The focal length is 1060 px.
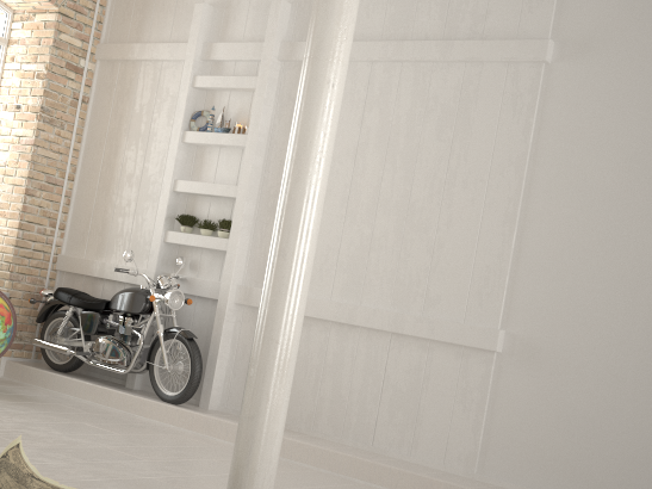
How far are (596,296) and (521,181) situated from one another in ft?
3.37

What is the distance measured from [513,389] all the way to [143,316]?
345 centimetres

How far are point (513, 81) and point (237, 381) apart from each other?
3.41 m

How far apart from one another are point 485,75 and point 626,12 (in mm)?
1082

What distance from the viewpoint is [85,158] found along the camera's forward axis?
35.4 ft

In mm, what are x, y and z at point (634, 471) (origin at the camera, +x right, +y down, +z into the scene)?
(2079, 1568, 7951)

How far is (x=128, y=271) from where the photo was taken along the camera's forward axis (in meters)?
9.40

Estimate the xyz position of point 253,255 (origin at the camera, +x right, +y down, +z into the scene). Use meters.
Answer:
(-0.65, 0.10, 9.65)

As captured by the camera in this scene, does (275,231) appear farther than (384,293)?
No

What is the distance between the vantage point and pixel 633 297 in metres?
8.13

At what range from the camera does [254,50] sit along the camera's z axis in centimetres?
988

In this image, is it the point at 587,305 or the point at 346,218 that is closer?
the point at 587,305

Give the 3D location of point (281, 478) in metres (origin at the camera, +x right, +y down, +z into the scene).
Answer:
(-0.31, 1.65, 7.61)

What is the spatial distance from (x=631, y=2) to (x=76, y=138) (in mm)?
5312

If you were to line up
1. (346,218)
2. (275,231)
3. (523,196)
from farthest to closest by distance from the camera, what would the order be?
(346,218)
(523,196)
(275,231)

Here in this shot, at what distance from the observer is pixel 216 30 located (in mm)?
10212

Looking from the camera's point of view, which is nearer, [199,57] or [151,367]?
[151,367]

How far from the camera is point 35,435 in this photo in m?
7.14

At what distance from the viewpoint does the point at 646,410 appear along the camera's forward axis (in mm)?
7977

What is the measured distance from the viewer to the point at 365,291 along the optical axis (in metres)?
9.08

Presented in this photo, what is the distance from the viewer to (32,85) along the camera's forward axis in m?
10.3

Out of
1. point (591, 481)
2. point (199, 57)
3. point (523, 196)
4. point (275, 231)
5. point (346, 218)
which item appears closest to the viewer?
point (275, 231)

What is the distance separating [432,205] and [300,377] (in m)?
1.82
